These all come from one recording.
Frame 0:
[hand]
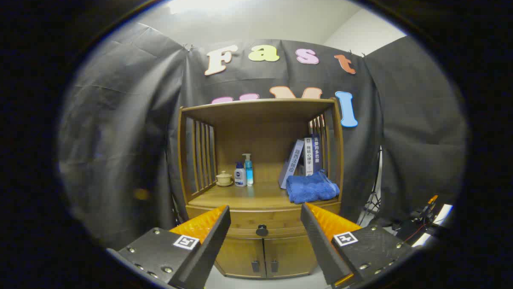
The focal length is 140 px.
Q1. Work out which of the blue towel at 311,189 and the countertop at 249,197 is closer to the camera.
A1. the blue towel

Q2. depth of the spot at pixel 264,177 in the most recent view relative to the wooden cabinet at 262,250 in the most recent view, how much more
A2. 0.395 m

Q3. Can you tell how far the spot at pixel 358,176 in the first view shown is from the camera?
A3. 0.812 m

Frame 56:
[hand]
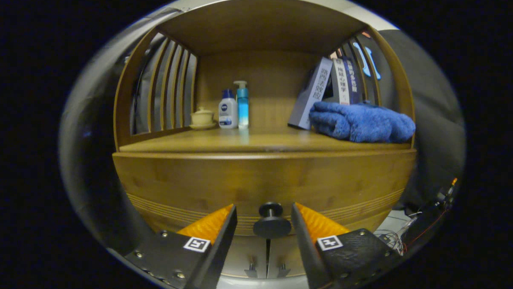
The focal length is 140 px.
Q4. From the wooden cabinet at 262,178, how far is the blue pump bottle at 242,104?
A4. 0.337 m

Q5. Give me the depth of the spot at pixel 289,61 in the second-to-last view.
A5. 0.893 m

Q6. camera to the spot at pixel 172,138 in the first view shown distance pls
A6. 0.789 m

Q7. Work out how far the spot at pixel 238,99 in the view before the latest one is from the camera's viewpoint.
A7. 0.873 m

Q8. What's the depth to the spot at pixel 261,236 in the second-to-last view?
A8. 0.358 m

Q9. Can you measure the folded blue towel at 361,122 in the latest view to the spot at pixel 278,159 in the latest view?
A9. 0.123 m

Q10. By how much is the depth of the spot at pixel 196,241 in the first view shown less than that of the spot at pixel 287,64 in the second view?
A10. 0.390 m

